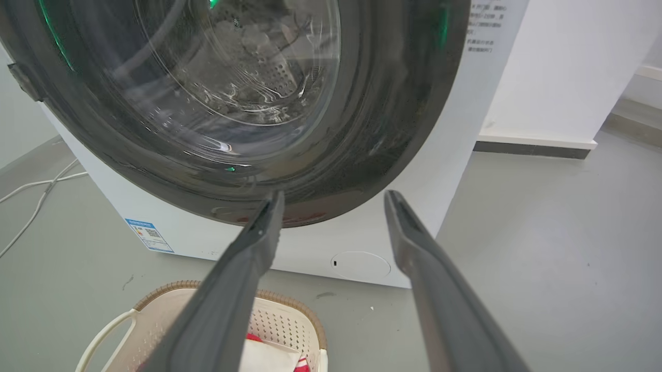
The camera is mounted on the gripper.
Report the depth value at pixel 53,307. I need it in m.
=> 0.537 meters
Which one's further back, pixel 124,164 or pixel 81,44?
=> Pixel 124,164
In this image, which is closer: pixel 570,347 or pixel 111,254?
=> Pixel 570,347
Range to pixel 381,15, in m?
=> 0.199 meters
distance from pixel 381,15 to pixel 570,347, in m?
=> 0.660 meters
What depth would a depth sensor at the camera report for pixel 177,265, in m?
=> 0.613 meters
Estimate the true distance between pixel 124,164 and pixel 81,44. I need it in m.
=> 0.157 meters
